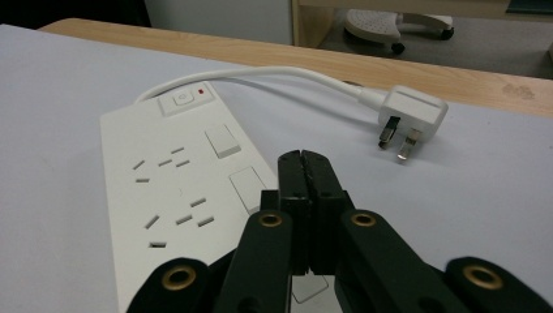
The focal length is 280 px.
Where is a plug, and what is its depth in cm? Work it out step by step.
Position in the image: (414, 111)
Edge pixels: (380, 108), (432, 135)
Apparent size = sqrt((432 - 380)^2 + (135 - 108)^2) = 59 px
Actual size: about 3.6 cm
Depth = focal length * actual size / apparent size = 280 * 3.6 / 59 = 17.1 cm
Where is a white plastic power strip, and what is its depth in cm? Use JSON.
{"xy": [189, 172], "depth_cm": 15.7}
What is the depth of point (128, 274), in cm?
11.9
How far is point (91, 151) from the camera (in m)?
0.215
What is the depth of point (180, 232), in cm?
13.1
